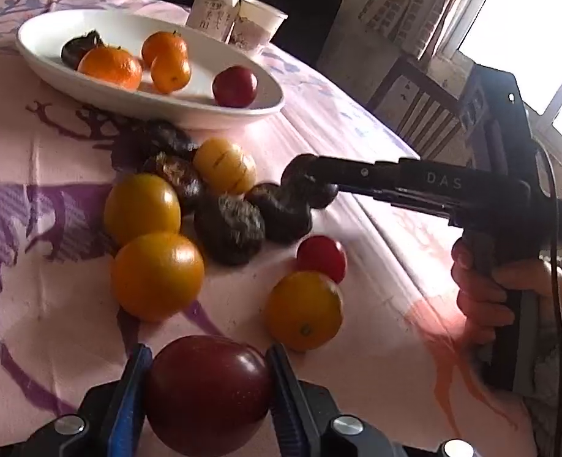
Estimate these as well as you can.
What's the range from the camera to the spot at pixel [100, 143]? ~22.3cm.
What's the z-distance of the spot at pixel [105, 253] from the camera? ~16.4cm.
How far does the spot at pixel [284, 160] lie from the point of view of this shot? ~32.7cm.
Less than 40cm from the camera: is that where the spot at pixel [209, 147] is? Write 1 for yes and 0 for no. 1
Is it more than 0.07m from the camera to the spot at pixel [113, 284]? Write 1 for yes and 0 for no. 1
